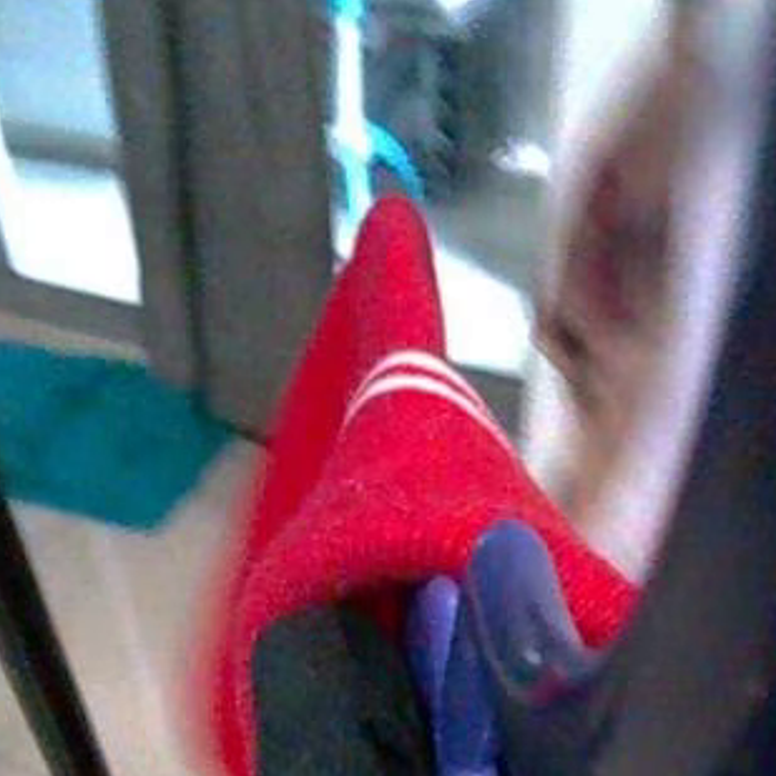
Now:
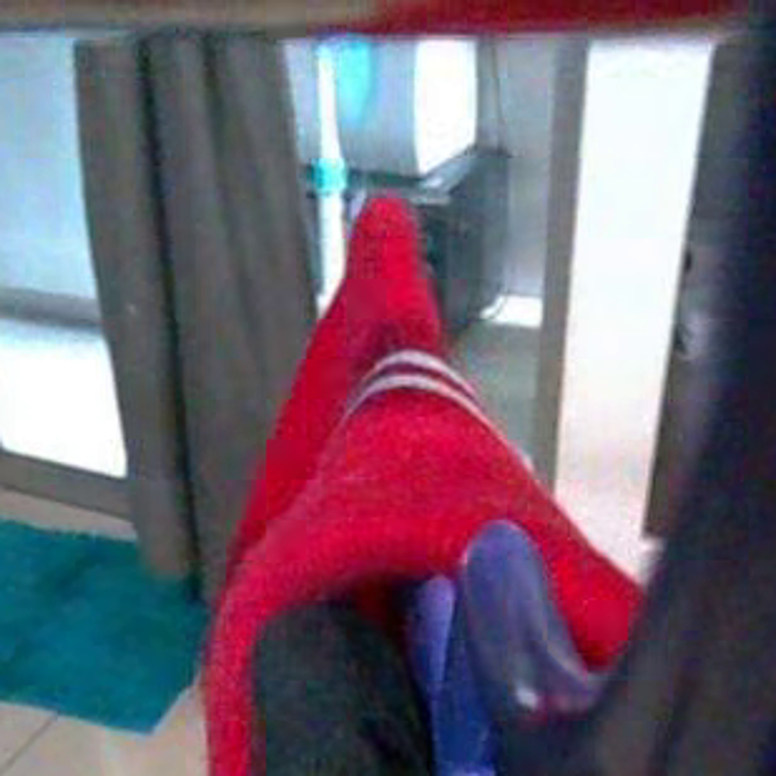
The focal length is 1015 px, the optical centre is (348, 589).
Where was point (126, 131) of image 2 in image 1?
out of view
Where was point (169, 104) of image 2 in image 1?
out of view
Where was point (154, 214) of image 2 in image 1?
[168, 5]
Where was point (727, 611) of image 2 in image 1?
on the gripper
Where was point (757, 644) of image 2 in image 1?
on the gripper
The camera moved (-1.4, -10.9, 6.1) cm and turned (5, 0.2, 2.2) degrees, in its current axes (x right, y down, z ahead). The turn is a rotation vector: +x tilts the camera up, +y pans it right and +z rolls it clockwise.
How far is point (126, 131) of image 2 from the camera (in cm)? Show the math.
Match in image 1: out of view, so can't triangulate
Depth by eye ≈ 84.2 cm
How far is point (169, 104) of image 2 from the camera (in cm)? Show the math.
Match in image 1: out of view, so can't triangulate
Depth by eye ≈ 82.0 cm
